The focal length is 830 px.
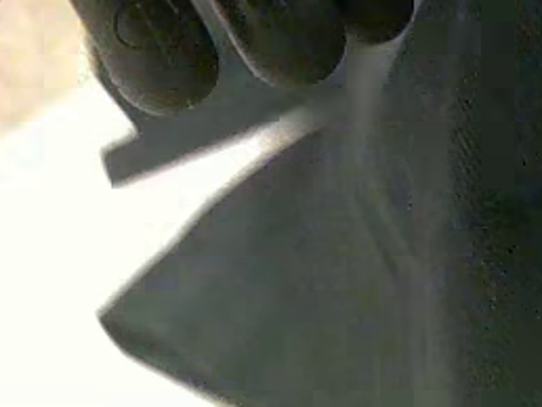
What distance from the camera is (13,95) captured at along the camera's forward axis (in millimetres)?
637

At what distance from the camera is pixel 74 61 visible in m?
0.64

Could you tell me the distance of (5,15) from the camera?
2.020 feet

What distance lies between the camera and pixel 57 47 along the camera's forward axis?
0.63 metres
